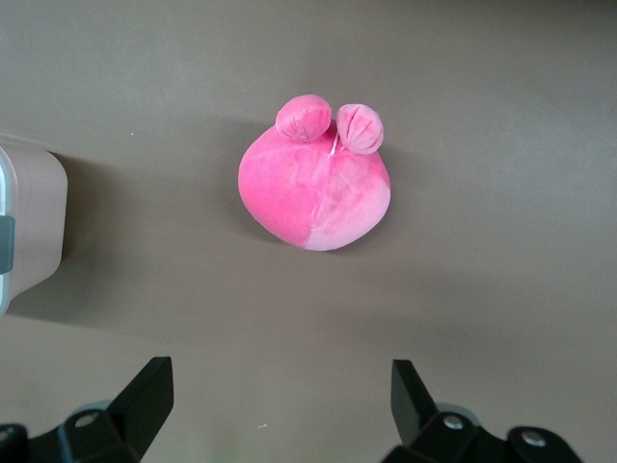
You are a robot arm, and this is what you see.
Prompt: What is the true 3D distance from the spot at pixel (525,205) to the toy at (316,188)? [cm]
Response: Around 33.8 centimetres, point to point.

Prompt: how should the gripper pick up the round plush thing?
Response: gently squeeze it around its sides

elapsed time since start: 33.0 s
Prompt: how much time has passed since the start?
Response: 33.0 s have passed since the start.

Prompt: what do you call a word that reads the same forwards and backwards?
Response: it's called a palindrome.

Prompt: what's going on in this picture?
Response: a soft pink round plush with two little balls on top sits on a plain grey surface, with part of a pale container at the left and black gripper fingers at the bottom.

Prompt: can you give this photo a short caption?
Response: a pink plush waits in front of a robot gripper.

